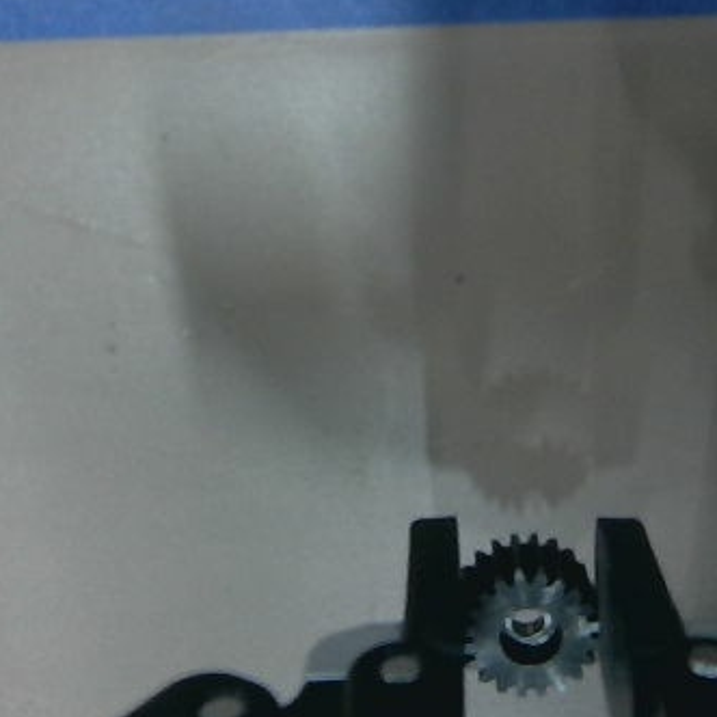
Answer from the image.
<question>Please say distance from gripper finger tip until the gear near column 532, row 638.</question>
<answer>My estimate: 0.9 centimeters.</answer>
